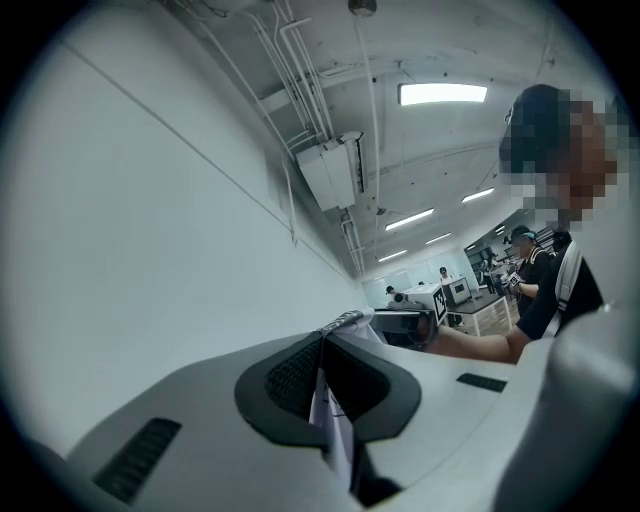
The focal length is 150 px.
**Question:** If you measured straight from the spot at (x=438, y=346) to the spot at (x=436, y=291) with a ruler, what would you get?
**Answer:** It comes to 4.4 inches.

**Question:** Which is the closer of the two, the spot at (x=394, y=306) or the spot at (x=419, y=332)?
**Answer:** The spot at (x=419, y=332).

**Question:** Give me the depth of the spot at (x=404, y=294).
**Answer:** Approximately 10.8 inches.

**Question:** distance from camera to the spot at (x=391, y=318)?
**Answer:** 7.9 inches from the camera.

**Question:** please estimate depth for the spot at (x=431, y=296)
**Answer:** Roughly 8.7 inches.

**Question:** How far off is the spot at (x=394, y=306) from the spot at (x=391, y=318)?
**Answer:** ~3.2 inches

